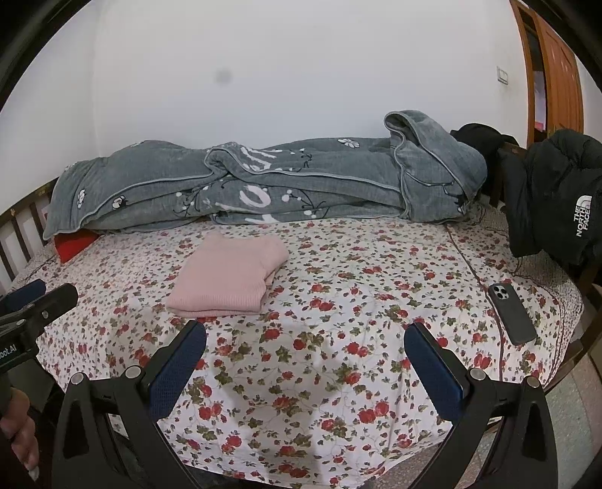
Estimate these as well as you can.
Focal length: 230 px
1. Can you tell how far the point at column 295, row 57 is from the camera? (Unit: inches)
28.7 in
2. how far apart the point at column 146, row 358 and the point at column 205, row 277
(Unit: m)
0.185 m
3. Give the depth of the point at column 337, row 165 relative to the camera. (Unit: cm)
67.8 cm
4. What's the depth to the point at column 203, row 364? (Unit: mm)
287 mm
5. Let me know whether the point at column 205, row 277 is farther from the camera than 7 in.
Yep
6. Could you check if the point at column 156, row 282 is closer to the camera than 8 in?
Nope
